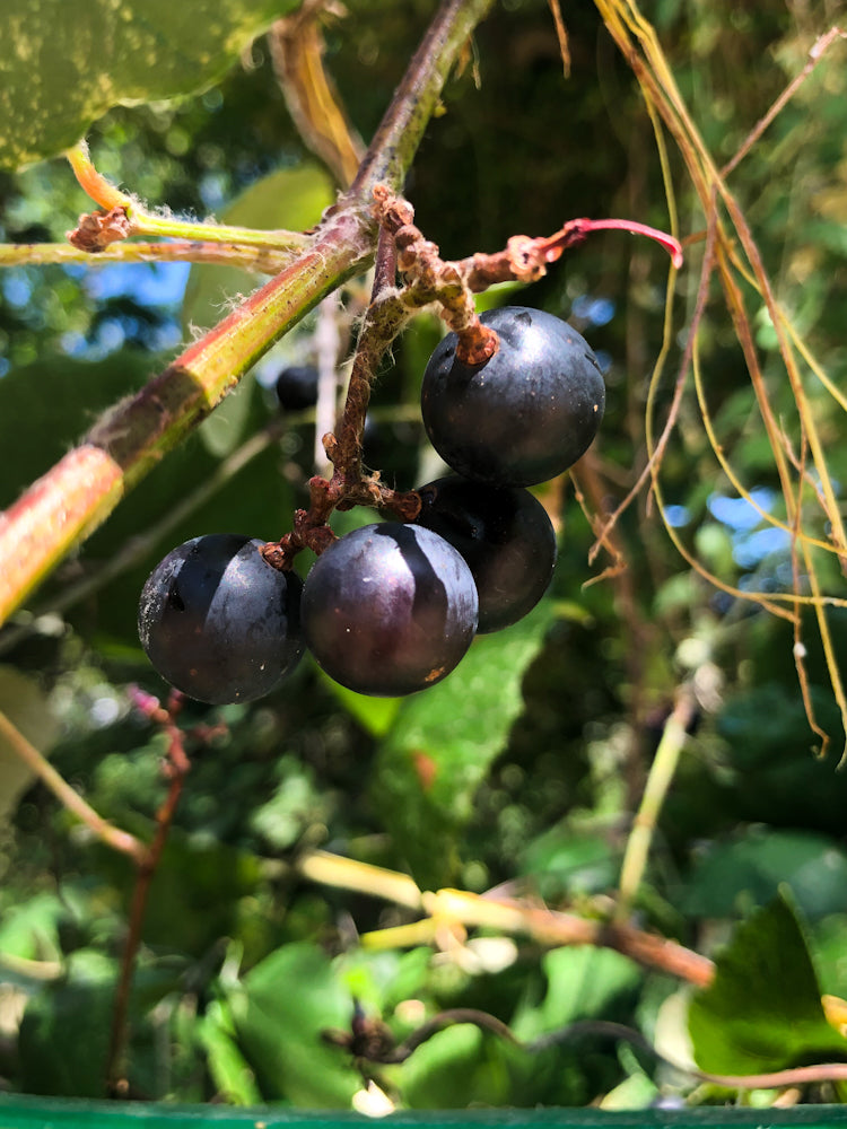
0.7 centimetres wide hole, the dark purple grape near x=514, y=401 pass or not
Answer in JSON. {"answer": false}
Compare the thin twig near x=143, y=880 with the dark purple grape near x=514, y=401: which one is closer to the camera? Answer in JSON. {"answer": "dark purple grape"}
what is distance of the green vine stem near x=497, y=918 to the camera
Use cm. Answer in JSON. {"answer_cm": 21.1}
